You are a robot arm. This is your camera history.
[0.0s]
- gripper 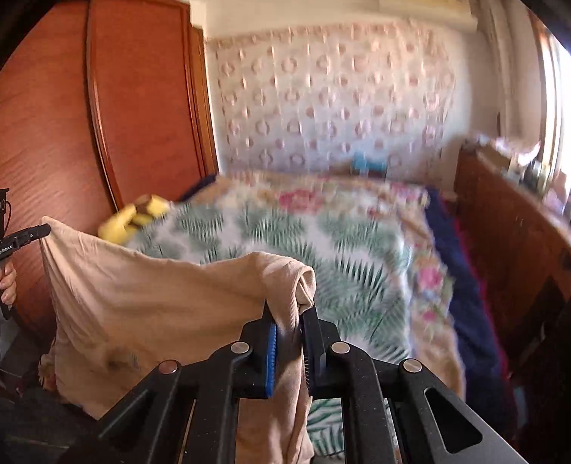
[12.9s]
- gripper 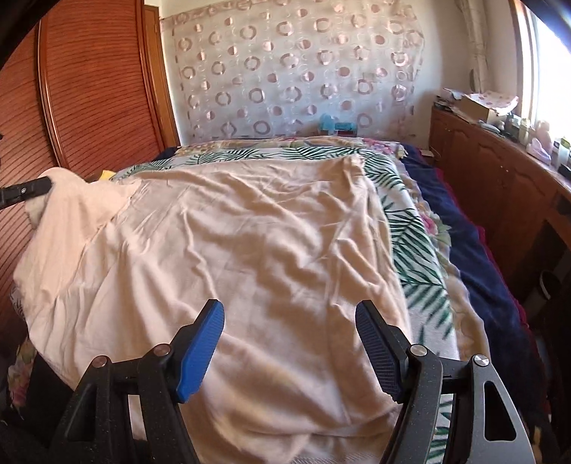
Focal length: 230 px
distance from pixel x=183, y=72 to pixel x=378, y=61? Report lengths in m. 1.6 m.
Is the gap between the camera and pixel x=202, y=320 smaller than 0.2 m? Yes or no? Yes.
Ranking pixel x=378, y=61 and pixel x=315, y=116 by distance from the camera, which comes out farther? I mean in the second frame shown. Pixel x=315, y=116.
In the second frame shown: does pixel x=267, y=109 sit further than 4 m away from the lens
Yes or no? No.
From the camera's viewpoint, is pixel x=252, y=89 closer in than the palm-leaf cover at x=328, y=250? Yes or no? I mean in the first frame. No.
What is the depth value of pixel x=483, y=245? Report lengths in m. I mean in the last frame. 0.5 m.
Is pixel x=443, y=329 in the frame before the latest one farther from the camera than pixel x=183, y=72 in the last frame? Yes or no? No.
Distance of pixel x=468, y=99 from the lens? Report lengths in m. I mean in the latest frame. 1.0 m.
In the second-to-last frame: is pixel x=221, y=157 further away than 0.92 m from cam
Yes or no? Yes.
